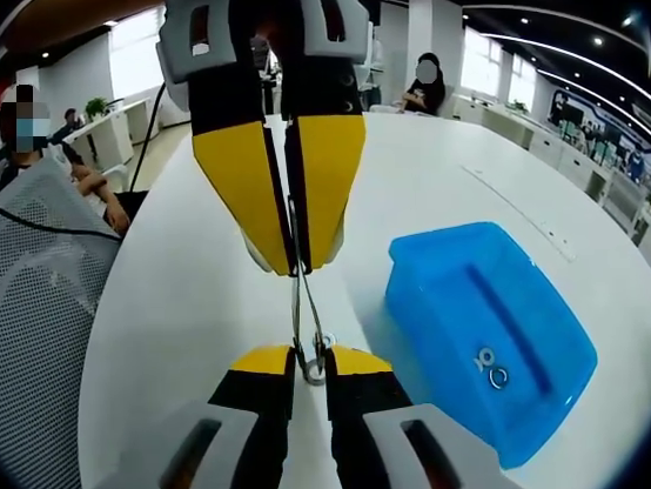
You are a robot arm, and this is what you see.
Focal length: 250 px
camera to the spot at pixel (387,404) distance pls
~6.4 cm
Which one is closer up, the spot at pixel (138,279) or the spot at pixel (411,34)?
the spot at pixel (138,279)
How much distance lies between the spot at pixel (138,279) and the spot at pixel (387,404), point to point?
~23.7 cm
Is the spot at pixel (229,276) in excess of 30 cm from the lens? True or false?
false
whats closer to the camera the spot at pixel (373,249) or the spot at pixel (503,138)
the spot at pixel (373,249)
what is distance of the spot at pixel (323,219) to the camera
~7.2 cm
Straight-line distance, the spot at pixel (373,249) to the spot at pixel (229,276)?
~13.6 cm
